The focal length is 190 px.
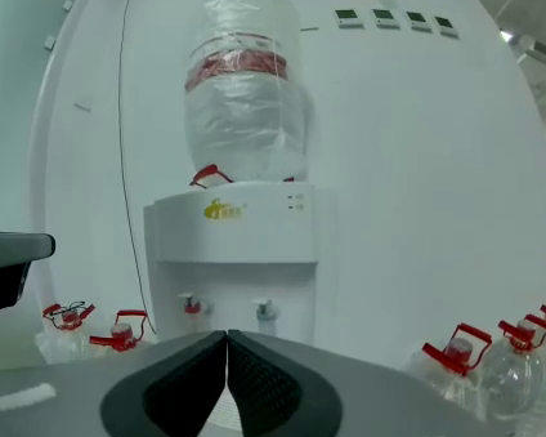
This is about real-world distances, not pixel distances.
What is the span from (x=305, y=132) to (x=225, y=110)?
0.992ft

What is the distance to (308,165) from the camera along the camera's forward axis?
1.784ft

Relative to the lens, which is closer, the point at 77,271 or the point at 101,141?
the point at 77,271

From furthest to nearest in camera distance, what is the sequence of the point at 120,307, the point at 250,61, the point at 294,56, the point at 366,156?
the point at 120,307 → the point at 366,156 → the point at 294,56 → the point at 250,61

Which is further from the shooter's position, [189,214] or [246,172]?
[246,172]

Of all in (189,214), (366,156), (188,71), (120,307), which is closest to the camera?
(189,214)

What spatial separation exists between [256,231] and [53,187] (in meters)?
0.89

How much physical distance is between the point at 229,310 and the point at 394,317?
49.2cm

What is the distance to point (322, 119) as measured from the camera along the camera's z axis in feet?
1.77

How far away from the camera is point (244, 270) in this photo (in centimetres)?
28.6

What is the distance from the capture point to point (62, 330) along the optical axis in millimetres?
349

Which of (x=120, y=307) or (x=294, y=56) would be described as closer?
(x=294, y=56)

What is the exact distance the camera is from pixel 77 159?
58.2cm

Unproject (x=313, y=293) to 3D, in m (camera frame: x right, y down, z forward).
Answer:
(0.059, 0.102, 0.262)

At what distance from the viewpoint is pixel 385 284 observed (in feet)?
1.67

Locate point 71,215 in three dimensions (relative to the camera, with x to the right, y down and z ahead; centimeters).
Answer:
(-83.1, -2.6, 54.3)

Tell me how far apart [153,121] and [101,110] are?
400 millimetres

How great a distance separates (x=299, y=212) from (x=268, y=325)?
0.15 meters

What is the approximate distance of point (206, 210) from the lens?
0.26m

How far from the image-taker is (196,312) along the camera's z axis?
0.817 ft

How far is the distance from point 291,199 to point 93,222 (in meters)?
0.89

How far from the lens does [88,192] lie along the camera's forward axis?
0.63 metres

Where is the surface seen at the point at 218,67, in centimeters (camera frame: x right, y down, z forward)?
(-8.6, -27.9, 30.0)
